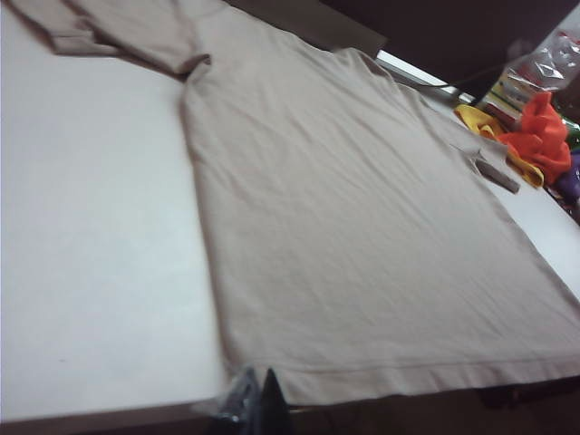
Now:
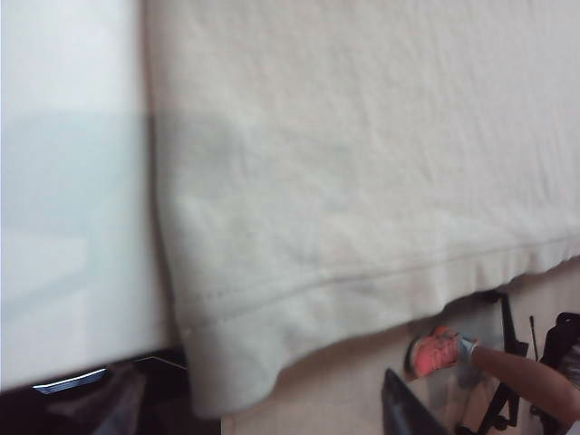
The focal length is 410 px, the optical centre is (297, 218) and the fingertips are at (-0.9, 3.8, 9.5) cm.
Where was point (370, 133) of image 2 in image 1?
[322, 305]
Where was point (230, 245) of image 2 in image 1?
[254, 345]
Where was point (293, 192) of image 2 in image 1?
[282, 331]
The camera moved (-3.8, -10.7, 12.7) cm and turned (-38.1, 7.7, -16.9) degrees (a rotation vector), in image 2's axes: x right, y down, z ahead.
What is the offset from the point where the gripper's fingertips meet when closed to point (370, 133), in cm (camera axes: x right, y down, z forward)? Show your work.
Match in image 1: (322, 305)
Lens distortion: small
With the camera's turn undone = (322, 305) rotated by (38.1, -7.7, 16.9) degrees = (280, 16)
Disparity in y = 16 - 133 = -117 px
Pixels from centre = 16 - 218 = -202 px
Depth = (focal length * move down - pixels from centre * move ahead) / disparity = (410 * (-10.7) - (-202) * 12.7) / (-117) = (-4387 - (-2565.4)) / (-117) = -1821.6 / (-117) = 15.6 cm
Right of the camera = (x - centre x) * depth / focal length = (370 - 297) * 15.6 / 410 = 2.8 cm
Down from the camera = (y - centre y) * depth / focal length = (133 - 218) * 15.6 / 410 = -3.2 cm
Offset = (right, down, depth) - fingertips = (2.8, -3.2, 15.6) - (-0.9, 3.8, 9.5) = (3.7, -7.0, 6.1) cm
Is that point where the fingertips would close? no
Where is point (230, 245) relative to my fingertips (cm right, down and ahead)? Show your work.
Match in image 1: (254, 345)
Lens distortion: small
With the camera's turn undone = (254, 345) rotated by (38.1, -7.7, 16.9) degrees = (199, 36)
Disparity in y = 36 - 245 = -209 px
Pixels from centre = 36 - 218 = -182 px
Depth = (focal length * move down - pixels from centre * move ahead) / disparity = (410 * (-10.7) - (-182) * 12.7) / (-209) = (-4387 - (-2311.4)) / (-209) = -2075.6 / (-209) = 9.9 cm
Right of the camera = (x - centre x) * depth / focal length = (230 - 297) * 9.9 / 410 = -1.6 cm
Down from the camera = (y - centre y) * depth / focal length = (245 - 218) * 9.9 / 410 = 0.7 cm
Offset = (right, down, depth) - fingertips = (-1.6, 0.7, 9.9) - (-0.9, 3.8, 9.5) = (-0.7, -3.1, 0.4) cm
Is that point where the fingertips would close? no
